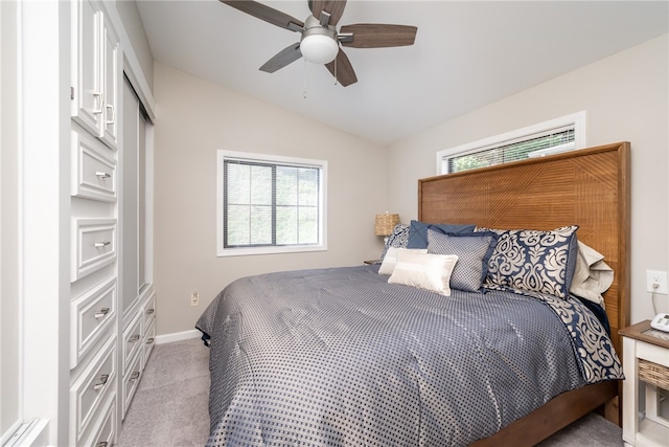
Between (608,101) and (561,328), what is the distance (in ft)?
5.04

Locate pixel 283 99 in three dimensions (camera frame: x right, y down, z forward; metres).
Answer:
(-0.59, -1.44, 3.24)

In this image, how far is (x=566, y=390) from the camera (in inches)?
54.5

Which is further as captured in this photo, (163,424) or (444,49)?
(444,49)

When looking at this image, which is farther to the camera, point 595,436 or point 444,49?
point 444,49

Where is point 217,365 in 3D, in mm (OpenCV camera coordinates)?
(-538, 657, 1282)

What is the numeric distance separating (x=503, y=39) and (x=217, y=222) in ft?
9.91

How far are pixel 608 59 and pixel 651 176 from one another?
818 millimetres

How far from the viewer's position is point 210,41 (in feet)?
8.06

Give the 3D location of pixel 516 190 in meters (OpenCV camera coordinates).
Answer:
(1.50, -0.27, 2.28)

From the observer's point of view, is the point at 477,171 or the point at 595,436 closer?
the point at 595,436

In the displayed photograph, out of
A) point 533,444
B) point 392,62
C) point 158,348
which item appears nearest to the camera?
point 533,444

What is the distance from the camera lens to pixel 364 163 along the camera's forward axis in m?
3.95

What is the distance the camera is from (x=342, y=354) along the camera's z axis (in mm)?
989

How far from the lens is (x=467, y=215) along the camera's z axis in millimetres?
2699

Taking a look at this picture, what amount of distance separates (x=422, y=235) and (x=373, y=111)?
5.15 feet

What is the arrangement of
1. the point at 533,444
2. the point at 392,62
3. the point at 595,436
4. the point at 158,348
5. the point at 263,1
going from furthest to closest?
the point at 158,348 → the point at 392,62 → the point at 263,1 → the point at 595,436 → the point at 533,444

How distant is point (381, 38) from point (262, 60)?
1394mm

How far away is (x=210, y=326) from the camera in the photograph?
6.80 ft

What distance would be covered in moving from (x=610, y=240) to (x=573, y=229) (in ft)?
0.75

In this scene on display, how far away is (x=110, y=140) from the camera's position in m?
1.43

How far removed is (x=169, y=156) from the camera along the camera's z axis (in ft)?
9.55

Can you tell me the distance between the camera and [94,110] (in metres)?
1.22
